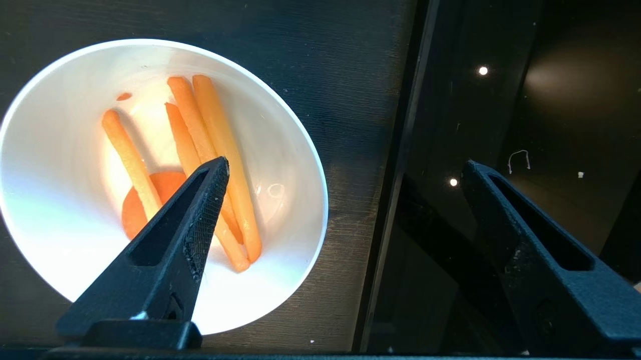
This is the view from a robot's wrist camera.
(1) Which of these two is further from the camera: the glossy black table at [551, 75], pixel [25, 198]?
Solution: The glossy black table at [551, 75] sits farther back.
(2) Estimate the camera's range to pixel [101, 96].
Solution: It's roughly 13.5 centimeters from the lens.
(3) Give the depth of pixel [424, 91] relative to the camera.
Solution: Somewhere near 15.8 centimeters.
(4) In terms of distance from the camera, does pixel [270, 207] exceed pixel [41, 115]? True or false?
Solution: true
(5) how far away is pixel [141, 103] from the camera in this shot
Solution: I'd say 14.8 centimeters.
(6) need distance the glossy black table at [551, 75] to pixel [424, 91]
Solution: ~6.7 centimeters
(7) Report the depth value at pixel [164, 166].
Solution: About 16.1 centimeters.
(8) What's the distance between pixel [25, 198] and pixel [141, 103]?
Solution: 5.9 centimeters
